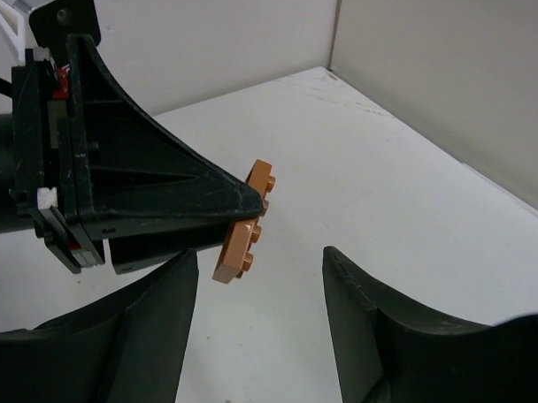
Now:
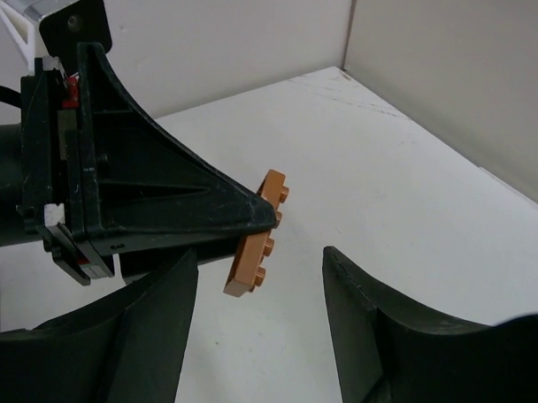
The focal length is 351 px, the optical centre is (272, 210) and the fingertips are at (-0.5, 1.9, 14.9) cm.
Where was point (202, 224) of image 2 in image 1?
[190, 209]
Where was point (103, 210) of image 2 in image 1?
[94, 195]
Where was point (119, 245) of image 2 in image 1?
[111, 229]
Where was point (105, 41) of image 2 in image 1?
[95, 34]
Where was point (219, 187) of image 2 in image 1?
[207, 176]
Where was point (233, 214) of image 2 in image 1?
[221, 201]
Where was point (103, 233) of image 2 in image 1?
[95, 216]
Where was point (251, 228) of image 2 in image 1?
[239, 215]
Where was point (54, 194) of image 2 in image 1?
[46, 180]
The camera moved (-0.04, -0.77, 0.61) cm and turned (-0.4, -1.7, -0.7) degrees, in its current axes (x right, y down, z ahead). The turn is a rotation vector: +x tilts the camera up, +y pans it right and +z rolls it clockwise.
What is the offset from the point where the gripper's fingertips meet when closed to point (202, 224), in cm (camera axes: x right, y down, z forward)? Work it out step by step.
Match in image 1: (190, 209)
Lens distortion: small
Corrected for the turn = (190, 209) rotated by (0.4, 1.7, 0.7) degrees = (201, 206)
Shift in y = 206 − 224 = -18 px
Pixels from centre = 206 − 210 = -4 px
Depth = (focal length × move down − pixels from centre × move ahead) ÷ shift = (351 × (-0.77) − (-4) × 0.61) ÷ (-18) = (-270.27 − (-2.44)) ÷ (-18) = -267.83 ÷ (-18) = 14.9 cm
Right of the camera = (x − centre x) × depth ÷ focal length = (202 − 272) × 14.9 ÷ 351 = -3.0 cm
Down from the camera = (y − centre y) × depth ÷ focal length = (224 − 210) × 14.9 ÷ 351 = 0.6 cm
Offset = (right, down, depth) − fingertips = (-3.0, 0.6, 14.9) − (-0.5, 1.9, 14.9) = (-2.5, -1.3, 0.0) cm
If I closed now, would that point be between the fingertips? maybe
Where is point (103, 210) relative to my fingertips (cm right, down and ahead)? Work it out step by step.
Match in image 1: (94, 195)
Lens distortion: small
Corrected for the turn = (94, 195) rotated by (0.4, 1.7, 0.7) degrees = (107, 191)
Shift in y = 191 − 210 = -19 px
Pixels from centre = 191 − 210 = -19 px
Depth = (focal length × move down − pixels from centre × move ahead) ÷ shift = (351 × (-0.77) − (-19) × 0.61) ÷ (-19) = (-270.27 − (-11.59)) ÷ (-19) = -258.68 ÷ (-19) = 13.6 cm
Right of the camera = (x − centre x) × depth ÷ focal length = (103 − 272) × 13.6 ÷ 351 = -6.5 cm
Down from the camera = (y − centre y) × depth ÷ focal length = (210 − 210) × 13.6 ÷ 351 = 0.0 cm
Offset = (right, down, depth) − fingertips = (-6.5, 0.0, 13.6) − (-0.5, 1.9, 14.9) = (-6.0, -1.9, -1.3) cm
If I closed now, would that point be between the fingertips? no
